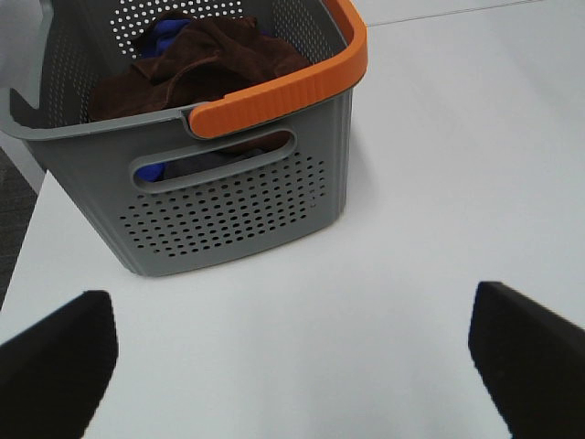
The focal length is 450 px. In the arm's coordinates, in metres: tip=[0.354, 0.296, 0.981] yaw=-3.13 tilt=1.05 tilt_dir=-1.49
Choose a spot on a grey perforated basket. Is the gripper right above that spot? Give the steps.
Grey perforated basket: at (228, 216)
Going straight down, the gripper lands: below the picture
Offset right in the picture: about -0.070 m
Offset up in the picture: about 0.177 m
Picture right, in the arm's axes = (cos(yaw), sin(yaw)) = (cos(-3.13), sin(-3.13)) = (-1.000, -0.012)
Picture up, in the arm's axes = (-sin(yaw), cos(yaw)) = (0.012, -1.000)
Move = offset right * picture right + offset up * picture up = -0.070 * (-1.000, -0.012) + 0.177 * (0.012, -1.000) = (0.072, -0.176) m
Goal = tip + move = (0.354, 0.296) + (0.072, -0.176) = (0.426, 0.120) m
Length of the move = sqrt(0.072^2 + (-0.176)^2) = 0.190 m
Lined up (within 0.02 m)? 0.190 >= 0.02, so no
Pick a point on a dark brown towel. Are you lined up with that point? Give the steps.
Dark brown towel: at (205, 61)
Going straight down, the gripper lands: below the picture
Offset right in the picture: about -0.100 m
Offset up in the picture: about 0.342 m
Picture right, in the arm's axes = (cos(yaw), sin(yaw)) = (cos(-3.13), sin(-3.13)) = (-1.000, -0.012)
Picture up, in the arm's axes = (-sin(yaw), cos(yaw)) = (0.012, -1.000)
Move = offset right * picture right + offset up * picture up = -0.100 * (-1.000, -0.012) + 0.342 * (0.012, -1.000) = (0.104, -0.341) m
Goal = tip + move = (0.354, 0.296) + (0.104, -0.341) = (0.458, -0.045) m
Length of the move = sqrt(0.104^2 + (-0.341)^2) = 0.357 m
Lined up (within 0.02 m)? 0.357 >= 0.02, so no
